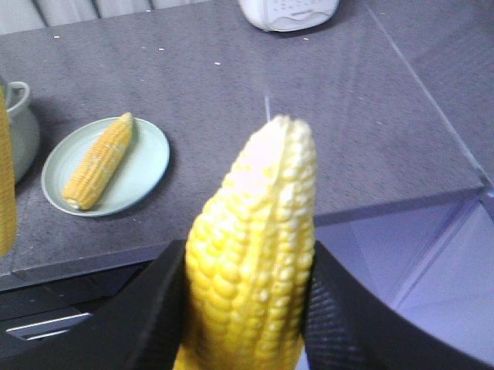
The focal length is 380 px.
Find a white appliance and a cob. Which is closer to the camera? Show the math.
White appliance: pixel (283, 15), depth ≈ 84.6 cm
Cob: pixel (249, 247), depth ≈ 9.5 cm
Compare the depths: 9.5 < 84.6
Closer: cob
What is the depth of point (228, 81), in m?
0.741
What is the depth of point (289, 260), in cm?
9.6
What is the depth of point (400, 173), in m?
0.575
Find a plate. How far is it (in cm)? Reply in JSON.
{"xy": [141, 169], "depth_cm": 61.7}
